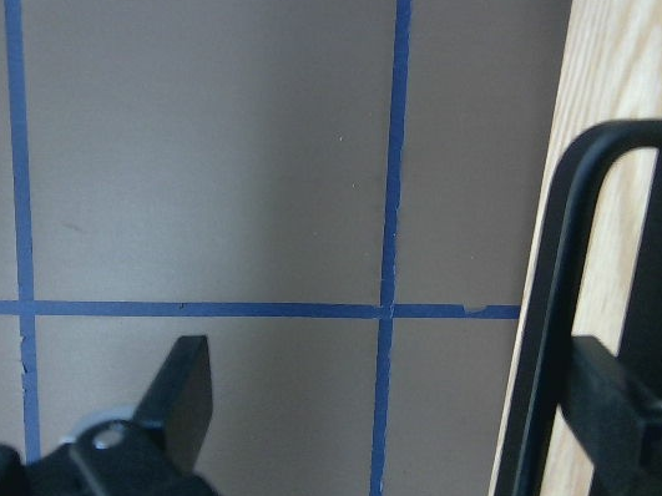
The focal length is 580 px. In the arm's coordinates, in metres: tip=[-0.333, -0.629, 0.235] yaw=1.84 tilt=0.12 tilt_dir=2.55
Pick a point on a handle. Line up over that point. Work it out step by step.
Handle: pixel (555, 287)
Going straight down, the gripper lands at: (336, 224)
Error right in the image ≈ 0.036 m
Error up in the image ≈ 0.023 m, ignoring height (the point only appears below the landing spot because of the viewpoint)
Image right, in the arm's axes = (cos(yaw), sin(yaw)) = (cos(1.84), sin(1.84)) = (-0.266, 0.964)
Image up, in the arm's axes = (-sin(yaw), cos(yaw)) = (-0.964, -0.266)
Move = error right × image right + error up × image up = 0.036 × (-0.266, 0.964) + 0.023 × (-0.964, -0.266) = (-0.032, 0.029) m
Goal = tip + move = (-0.333, -0.629) + (-0.032, 0.029) = (-0.365, -0.600) m
Distance to move = √((-0.032)² + 0.029²) = 0.043 m
Already lined up (within 0.02 m)? 0.043 ≥ 0.02, so no
